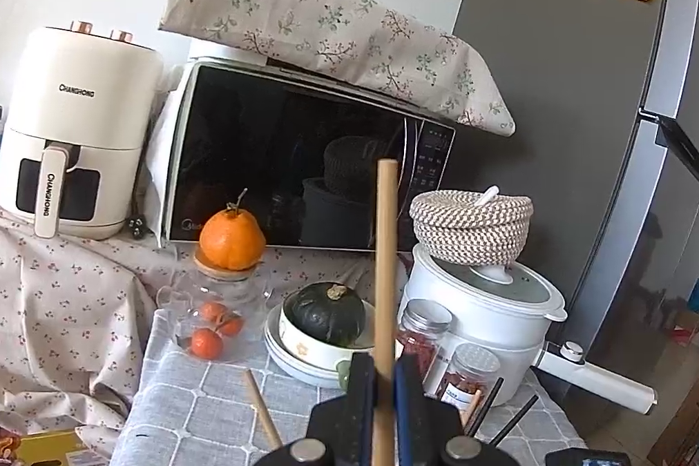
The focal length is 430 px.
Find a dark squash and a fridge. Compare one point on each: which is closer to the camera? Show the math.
Dark squash: pixel (327, 313), depth: about 54.1 cm
Fridge: pixel (626, 97), depth: about 62.9 cm
Depths: 54.1 < 62.9
Closer to the camera: dark squash
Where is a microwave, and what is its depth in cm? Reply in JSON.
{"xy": [284, 135], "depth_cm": 56.4}
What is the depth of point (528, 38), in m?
0.795
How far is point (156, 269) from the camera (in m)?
0.552
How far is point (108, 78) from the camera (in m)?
0.442
